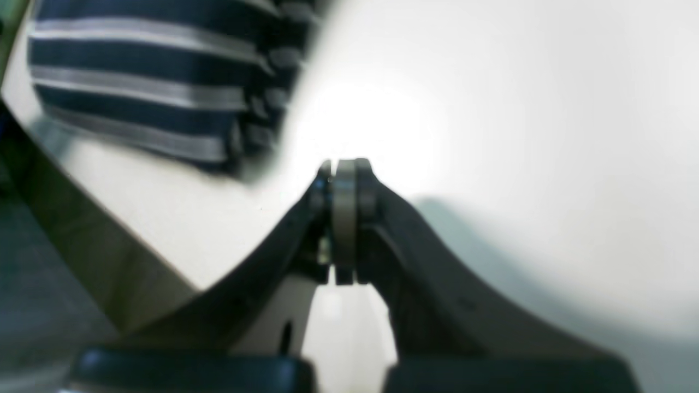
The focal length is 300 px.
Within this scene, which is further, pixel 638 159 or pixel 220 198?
pixel 220 198

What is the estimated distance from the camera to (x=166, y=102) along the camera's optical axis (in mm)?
177

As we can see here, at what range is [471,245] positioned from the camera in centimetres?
13.9

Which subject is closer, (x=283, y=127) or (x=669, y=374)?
(x=669, y=374)

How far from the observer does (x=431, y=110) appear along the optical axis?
0.487ft

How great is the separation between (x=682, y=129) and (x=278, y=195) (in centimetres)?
18.6

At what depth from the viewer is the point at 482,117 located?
5.50 inches

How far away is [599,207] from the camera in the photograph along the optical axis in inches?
4.72

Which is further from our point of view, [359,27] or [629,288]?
[359,27]

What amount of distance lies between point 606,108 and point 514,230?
0.06 m

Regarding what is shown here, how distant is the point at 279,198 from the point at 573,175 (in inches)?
5.84

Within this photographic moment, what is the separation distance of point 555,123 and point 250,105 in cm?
16.3

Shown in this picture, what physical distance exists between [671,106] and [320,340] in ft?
0.62

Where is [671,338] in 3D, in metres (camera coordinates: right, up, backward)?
(0.121, -0.053, -0.110)

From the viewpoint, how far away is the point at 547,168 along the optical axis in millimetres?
128

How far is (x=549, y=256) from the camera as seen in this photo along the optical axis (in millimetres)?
126

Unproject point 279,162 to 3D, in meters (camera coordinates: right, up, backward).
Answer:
(-0.043, 0.021, -0.184)

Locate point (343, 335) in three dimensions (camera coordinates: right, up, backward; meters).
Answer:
(-0.004, -0.075, -0.161)

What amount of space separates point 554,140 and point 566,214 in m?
0.03

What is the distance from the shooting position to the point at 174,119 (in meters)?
0.18

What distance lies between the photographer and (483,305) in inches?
2.20
